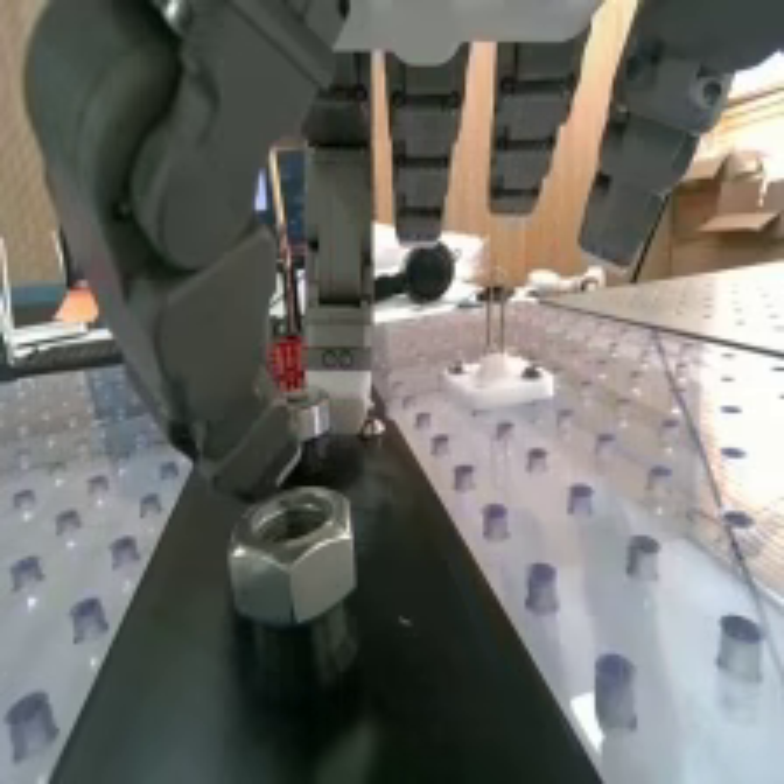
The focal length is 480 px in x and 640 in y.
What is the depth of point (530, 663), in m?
0.072
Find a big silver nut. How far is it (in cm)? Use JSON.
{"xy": [292, 558], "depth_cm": 6.8}
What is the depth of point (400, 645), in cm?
7.8
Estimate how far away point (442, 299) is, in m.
1.027
